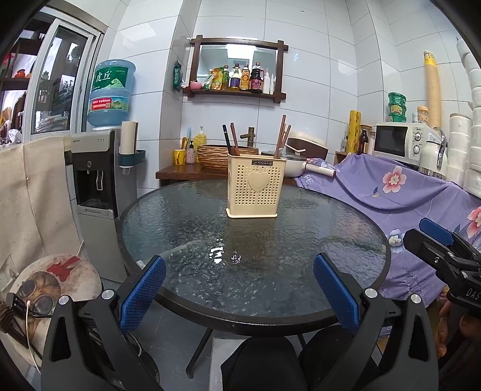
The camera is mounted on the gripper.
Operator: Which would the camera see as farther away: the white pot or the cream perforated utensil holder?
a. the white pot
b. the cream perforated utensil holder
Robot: a
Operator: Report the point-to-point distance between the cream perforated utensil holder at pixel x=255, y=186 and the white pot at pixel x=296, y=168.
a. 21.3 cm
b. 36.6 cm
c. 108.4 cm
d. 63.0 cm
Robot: d
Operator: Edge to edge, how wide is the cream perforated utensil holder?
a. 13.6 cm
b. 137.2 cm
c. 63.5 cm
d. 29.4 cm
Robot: a
